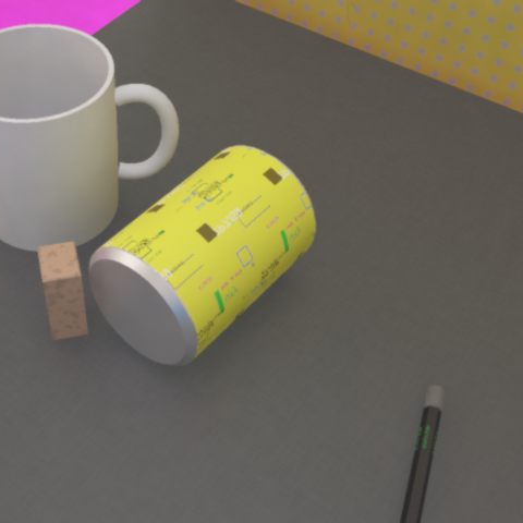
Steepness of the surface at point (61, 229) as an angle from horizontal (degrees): 88 deg
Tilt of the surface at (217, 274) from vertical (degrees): 41 deg
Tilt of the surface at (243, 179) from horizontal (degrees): 4 deg
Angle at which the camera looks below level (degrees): 48 deg
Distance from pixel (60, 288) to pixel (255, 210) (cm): 11 centimeters
